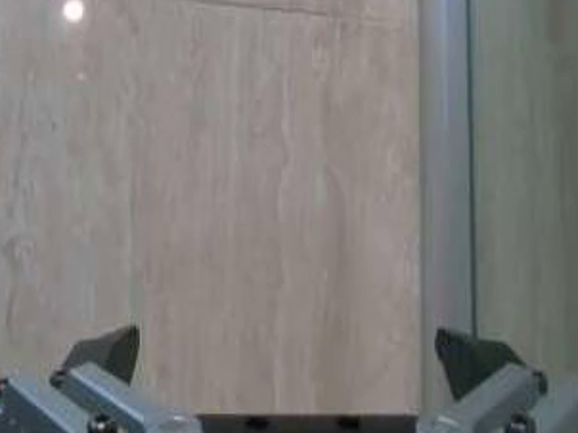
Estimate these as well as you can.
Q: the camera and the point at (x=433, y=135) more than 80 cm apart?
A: No
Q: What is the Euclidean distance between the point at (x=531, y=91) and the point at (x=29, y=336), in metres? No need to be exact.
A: 0.47
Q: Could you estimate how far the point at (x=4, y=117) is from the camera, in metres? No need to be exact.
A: 0.48
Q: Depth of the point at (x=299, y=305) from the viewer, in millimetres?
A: 547
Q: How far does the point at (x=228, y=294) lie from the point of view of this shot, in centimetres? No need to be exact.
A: 53
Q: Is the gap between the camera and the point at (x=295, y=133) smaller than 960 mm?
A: Yes
